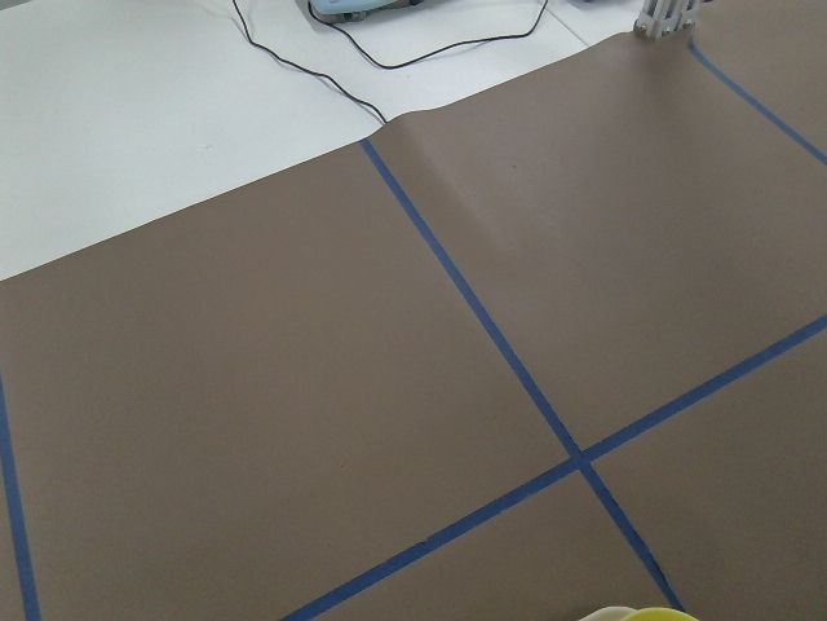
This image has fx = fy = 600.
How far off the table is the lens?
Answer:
Approximately 45.8 centimeters
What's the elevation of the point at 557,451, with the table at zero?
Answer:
Approximately 0.0 centimeters
